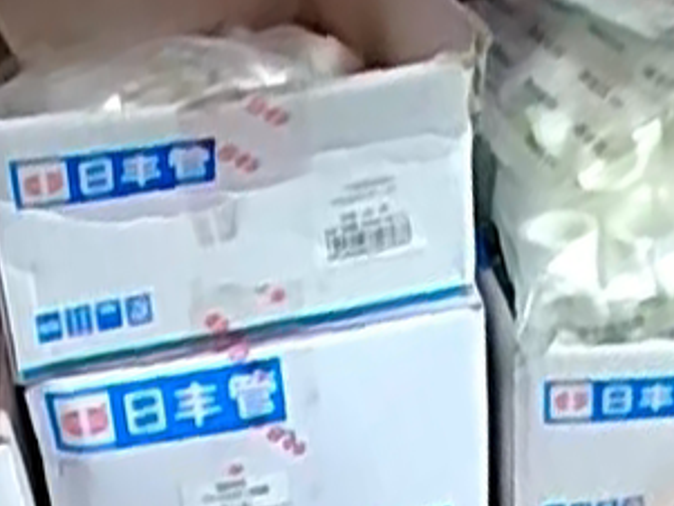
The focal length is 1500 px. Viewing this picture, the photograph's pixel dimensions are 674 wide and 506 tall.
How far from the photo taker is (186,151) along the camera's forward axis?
1.859 ft

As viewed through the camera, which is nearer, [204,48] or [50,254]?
[50,254]

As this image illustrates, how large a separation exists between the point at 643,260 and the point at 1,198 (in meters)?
0.282

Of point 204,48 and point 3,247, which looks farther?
point 204,48

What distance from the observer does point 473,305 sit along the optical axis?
25.33 inches

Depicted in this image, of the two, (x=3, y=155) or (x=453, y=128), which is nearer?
(x=3, y=155)

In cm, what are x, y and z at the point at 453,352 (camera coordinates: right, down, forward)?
(4.9, 4.2, 64.2)

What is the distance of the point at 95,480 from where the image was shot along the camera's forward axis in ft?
2.096

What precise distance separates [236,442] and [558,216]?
0.595ft

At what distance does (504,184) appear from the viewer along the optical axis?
72.7 cm

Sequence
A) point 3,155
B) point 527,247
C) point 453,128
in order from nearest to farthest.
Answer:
point 3,155, point 453,128, point 527,247

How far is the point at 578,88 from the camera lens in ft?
2.268

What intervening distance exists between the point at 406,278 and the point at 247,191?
3.40 inches

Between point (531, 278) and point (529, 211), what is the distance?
5.1 centimetres

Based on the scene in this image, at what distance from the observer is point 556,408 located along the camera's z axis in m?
0.670

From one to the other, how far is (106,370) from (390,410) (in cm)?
12.3

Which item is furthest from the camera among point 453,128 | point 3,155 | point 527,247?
point 527,247

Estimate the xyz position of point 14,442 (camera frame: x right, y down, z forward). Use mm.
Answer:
(-134, 79, 619)

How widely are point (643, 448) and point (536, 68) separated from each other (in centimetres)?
18.2

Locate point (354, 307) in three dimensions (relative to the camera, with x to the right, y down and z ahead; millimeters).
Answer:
(7, 23, 633)

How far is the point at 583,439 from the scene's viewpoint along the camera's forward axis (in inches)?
26.85

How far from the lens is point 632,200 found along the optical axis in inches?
27.56

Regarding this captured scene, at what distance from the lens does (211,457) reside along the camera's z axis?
0.638m
